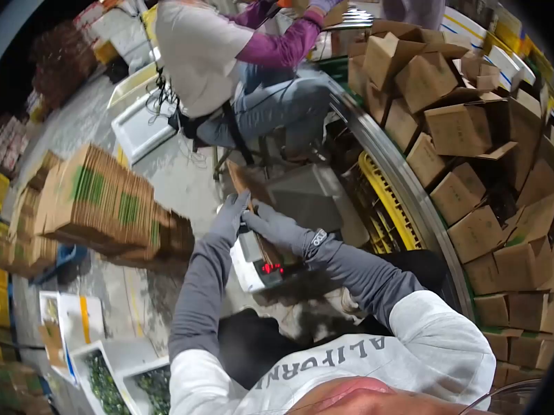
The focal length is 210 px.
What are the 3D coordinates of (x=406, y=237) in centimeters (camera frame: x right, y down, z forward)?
(35.5, 7.7, 49.8)

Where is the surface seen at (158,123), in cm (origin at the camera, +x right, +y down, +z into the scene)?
(-67.1, -49.2, 101.9)

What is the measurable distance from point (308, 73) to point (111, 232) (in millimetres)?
793

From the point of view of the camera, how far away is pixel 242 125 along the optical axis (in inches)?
25.52

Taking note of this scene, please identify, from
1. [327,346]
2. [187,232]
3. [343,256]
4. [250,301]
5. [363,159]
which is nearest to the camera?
[327,346]

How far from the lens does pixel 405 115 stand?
42.6cm

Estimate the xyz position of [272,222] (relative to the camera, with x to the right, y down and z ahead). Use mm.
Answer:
(-9, 28, 407)

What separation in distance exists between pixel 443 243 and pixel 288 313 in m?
0.580

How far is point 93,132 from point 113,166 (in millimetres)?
1834

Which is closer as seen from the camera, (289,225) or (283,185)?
(289,225)

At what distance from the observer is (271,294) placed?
0.771 metres

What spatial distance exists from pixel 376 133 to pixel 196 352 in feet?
2.150

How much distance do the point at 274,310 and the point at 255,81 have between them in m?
0.929

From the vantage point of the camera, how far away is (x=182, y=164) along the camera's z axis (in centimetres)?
103.7

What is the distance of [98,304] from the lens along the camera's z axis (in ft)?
2.610

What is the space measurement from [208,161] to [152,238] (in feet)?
1.828

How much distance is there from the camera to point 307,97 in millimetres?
565

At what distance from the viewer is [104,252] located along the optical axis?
55.2 cm

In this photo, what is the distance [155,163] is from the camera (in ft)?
3.629

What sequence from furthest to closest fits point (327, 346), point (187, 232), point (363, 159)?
point (187, 232) → point (363, 159) → point (327, 346)

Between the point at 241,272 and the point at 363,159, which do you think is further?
the point at 241,272

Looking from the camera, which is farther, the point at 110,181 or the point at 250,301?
the point at 250,301

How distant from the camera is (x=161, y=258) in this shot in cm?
69.4
